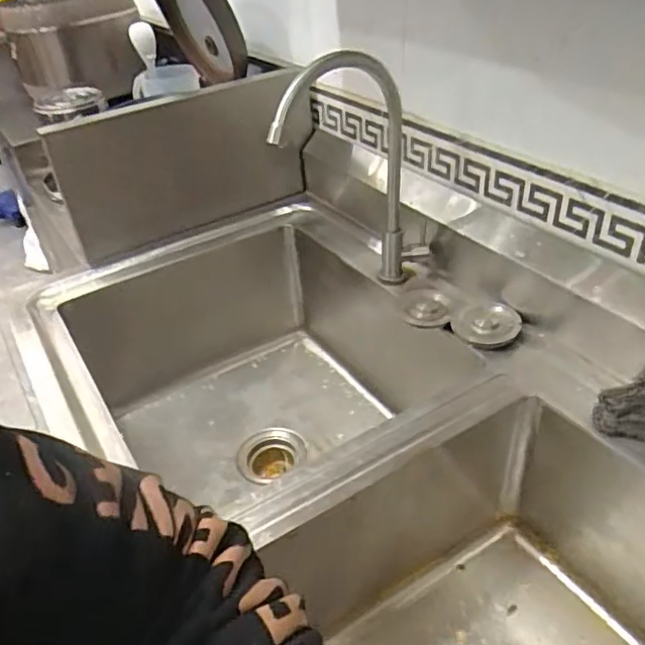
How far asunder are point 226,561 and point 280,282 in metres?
0.84

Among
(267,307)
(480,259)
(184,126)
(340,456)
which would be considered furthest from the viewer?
(267,307)

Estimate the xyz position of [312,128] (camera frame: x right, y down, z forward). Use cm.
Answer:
(-1.9, -35.5, 111.6)

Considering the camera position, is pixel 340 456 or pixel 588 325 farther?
pixel 588 325

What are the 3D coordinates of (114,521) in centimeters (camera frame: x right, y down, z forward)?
(-9.1, 8.7, 26.4)

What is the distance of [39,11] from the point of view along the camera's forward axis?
1.48m

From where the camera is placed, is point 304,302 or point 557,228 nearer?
point 557,228

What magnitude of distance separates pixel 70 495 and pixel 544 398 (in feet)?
1.85

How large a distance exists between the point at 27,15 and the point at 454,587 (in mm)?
1498

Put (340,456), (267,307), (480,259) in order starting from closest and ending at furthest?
(340,456) → (480,259) → (267,307)

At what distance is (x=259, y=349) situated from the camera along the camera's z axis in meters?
1.14

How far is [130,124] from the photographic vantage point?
103.0 cm

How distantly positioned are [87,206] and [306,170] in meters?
0.40

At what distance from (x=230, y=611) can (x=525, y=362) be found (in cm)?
54.7

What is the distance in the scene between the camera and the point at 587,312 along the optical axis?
707 mm

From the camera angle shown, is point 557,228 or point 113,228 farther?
point 113,228

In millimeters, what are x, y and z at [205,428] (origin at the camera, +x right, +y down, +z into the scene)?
(-200, 181, 1028)

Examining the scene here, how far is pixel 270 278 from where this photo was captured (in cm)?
111.5

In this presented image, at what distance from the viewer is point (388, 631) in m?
0.71

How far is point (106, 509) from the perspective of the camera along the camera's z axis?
262 millimetres

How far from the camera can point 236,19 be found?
1.10m

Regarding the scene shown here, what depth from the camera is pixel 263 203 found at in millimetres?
1108
